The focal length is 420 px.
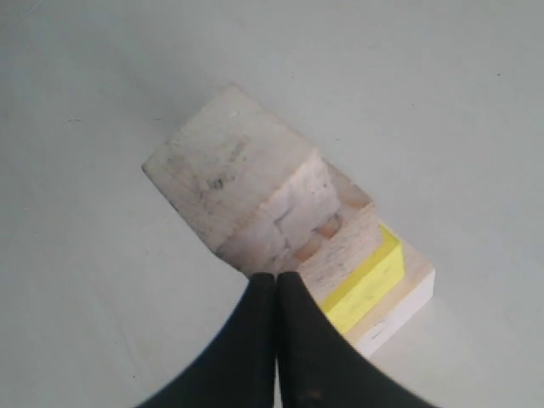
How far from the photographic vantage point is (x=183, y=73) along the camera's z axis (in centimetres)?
46.2

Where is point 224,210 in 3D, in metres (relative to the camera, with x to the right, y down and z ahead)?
(-0.012, 0.006, 0.111)

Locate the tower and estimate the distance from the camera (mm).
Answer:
(280, 213), 117 mm

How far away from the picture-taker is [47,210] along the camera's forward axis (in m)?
0.447

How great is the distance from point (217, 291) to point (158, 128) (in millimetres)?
190

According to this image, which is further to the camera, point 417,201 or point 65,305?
point 65,305

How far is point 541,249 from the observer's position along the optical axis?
11.16 inches

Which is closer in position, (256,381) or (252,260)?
(256,381)

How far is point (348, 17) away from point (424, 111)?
0.134 meters

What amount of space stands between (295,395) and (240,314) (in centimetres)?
2.8

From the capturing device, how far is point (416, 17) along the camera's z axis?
0.388 meters

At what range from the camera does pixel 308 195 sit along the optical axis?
122 millimetres

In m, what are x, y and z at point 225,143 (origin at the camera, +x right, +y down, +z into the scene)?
(-0.013, -0.013, 0.120)

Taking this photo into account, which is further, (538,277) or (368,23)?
(368,23)

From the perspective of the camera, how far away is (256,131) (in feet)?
0.390

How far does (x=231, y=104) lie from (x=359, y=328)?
0.502 feet

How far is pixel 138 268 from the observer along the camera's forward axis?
38.2cm

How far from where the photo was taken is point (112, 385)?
0.346 m
